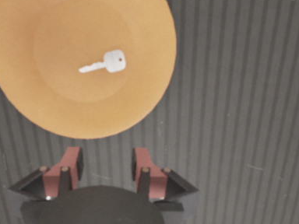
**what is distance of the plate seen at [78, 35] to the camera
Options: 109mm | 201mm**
201mm

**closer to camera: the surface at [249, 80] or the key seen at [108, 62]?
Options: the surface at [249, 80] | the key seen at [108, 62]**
the key seen at [108, 62]

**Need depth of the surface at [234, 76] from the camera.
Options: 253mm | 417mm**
253mm

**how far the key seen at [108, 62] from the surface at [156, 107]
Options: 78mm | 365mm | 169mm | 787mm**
78mm

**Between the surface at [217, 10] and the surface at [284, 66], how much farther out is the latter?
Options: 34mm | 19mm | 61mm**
34mm

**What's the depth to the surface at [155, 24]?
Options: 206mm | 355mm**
206mm

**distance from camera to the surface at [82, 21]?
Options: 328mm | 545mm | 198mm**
198mm

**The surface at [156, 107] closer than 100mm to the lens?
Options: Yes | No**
No

